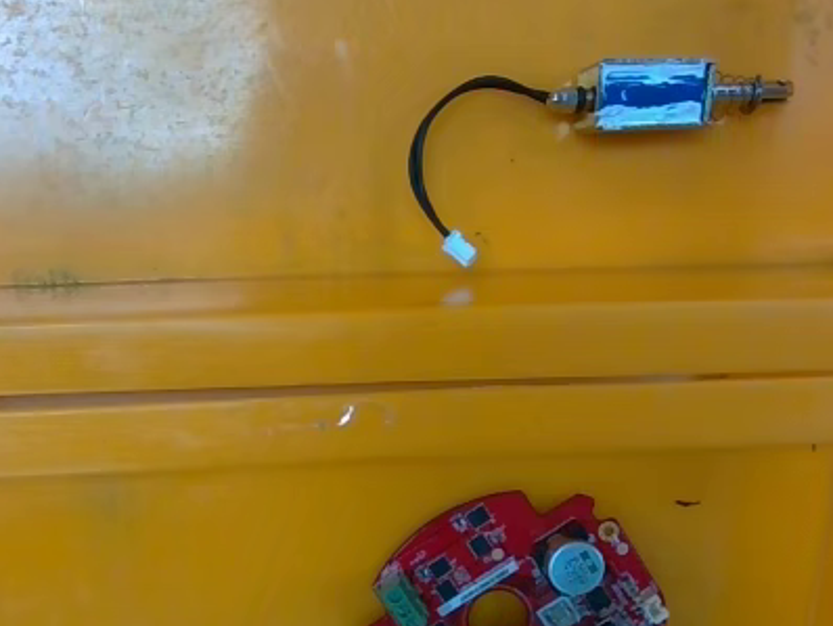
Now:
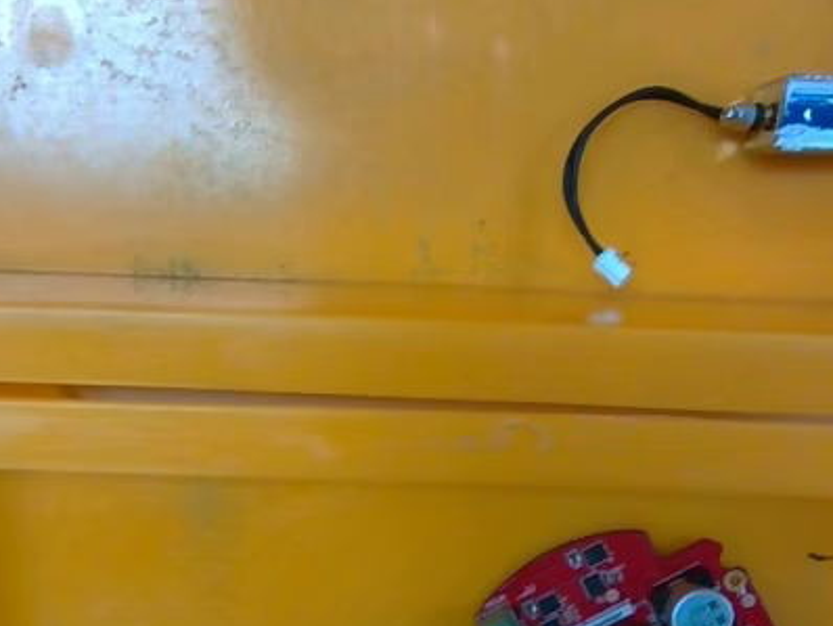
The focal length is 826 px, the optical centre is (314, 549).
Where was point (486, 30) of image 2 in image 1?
[325, 32]
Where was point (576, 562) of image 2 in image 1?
[461, 525]
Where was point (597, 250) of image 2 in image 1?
[445, 233]
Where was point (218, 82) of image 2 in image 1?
[76, 96]
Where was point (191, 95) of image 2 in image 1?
[51, 110]
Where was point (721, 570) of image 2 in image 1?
[594, 522]
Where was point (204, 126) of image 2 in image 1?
[67, 139]
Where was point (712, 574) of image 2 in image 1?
[586, 527]
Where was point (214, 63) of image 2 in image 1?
[70, 78]
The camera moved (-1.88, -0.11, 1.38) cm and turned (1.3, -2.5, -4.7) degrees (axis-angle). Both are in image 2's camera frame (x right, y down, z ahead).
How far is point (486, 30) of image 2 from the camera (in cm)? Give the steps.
In image 1: (325, 32)
Lens distortion: small
Corrected for the turn = (325, 32) rotated by (-1.3, 2.5, 4.7) degrees = (402, 60)
Shift in x = 402 - 486 = -84 px
Pixels from centre = 402 - 314 = 88 px
Depth = (focal length * move right - pixels from centre * move ahead) / shift = (826 * (-1.88) - 88 * 1.38) / (-84) = (-1552.88 - 121.44) / (-84) = -1674.32 / (-84) = 19.9 cm
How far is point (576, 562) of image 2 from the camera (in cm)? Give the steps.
In image 1: (461, 525)
Lens distortion: small
Corrected for the turn = (461, 525) rotated by (-1.3, 2.5, 4.7) degrees = (499, 557)
Shift in x = 499 - 576 = -77 px
Pixels from centre = 499 - 314 = 185 px
Depth = (focal length * move right - pixels from centre * move ahead) / shift = (826 * (-1.88) - 185 * 1.38) / (-77) = (-1552.88 - 255.3) / (-77) = -1808.18 / (-77) = 23.5 cm
